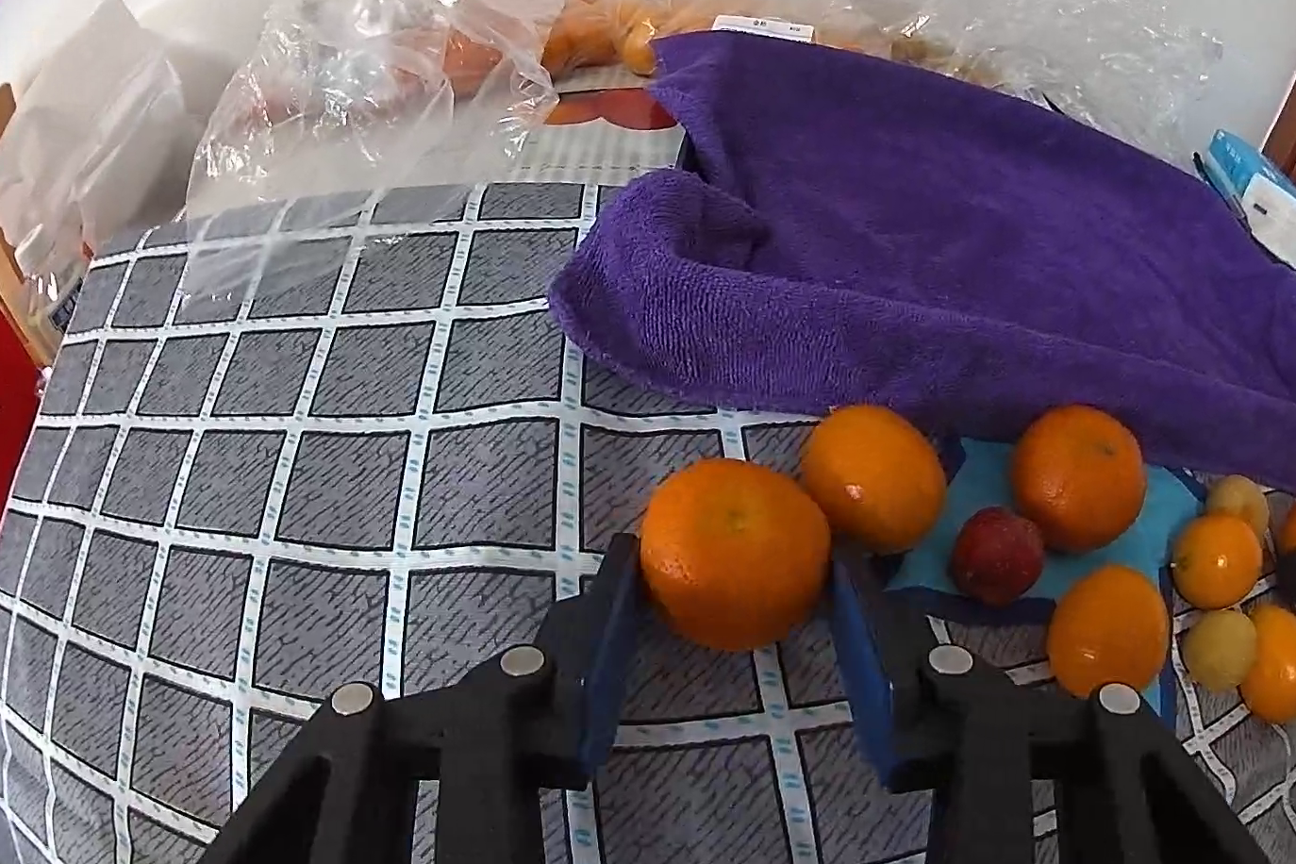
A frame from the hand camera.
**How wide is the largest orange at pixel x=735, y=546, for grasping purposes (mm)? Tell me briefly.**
Just about 35 mm.

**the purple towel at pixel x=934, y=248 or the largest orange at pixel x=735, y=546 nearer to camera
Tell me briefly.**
That would be the largest orange.

